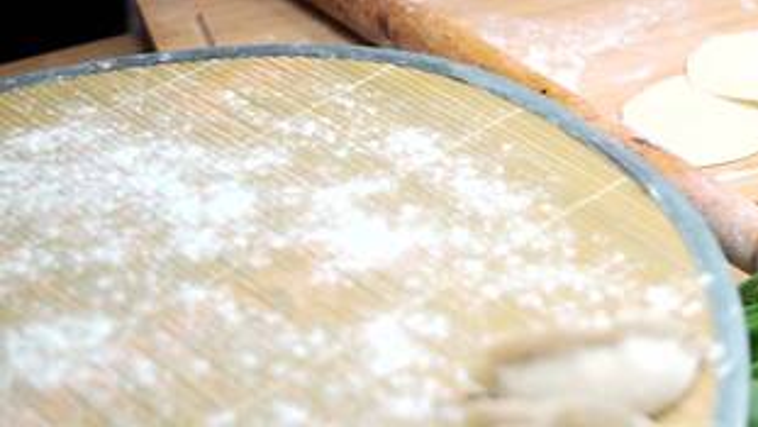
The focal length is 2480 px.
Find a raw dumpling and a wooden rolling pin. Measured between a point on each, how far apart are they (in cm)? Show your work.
Raw dumpling: at (598, 367), depth ≈ 95.2 cm
Wooden rolling pin: at (469, 47), depth ≈ 134.5 cm
Offset in the image plane ≈ 14.7 cm
Depth offset = 134.5 - 95.2 = 39.3 cm
Straight-line distance = sqrt(offset in the image plane^2 + depth offset^2) = sqrt(14.7^2 + 39.3^2) = 42.0 cm
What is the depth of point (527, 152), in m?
1.074
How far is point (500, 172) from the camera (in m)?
1.062
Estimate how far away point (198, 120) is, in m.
1.104
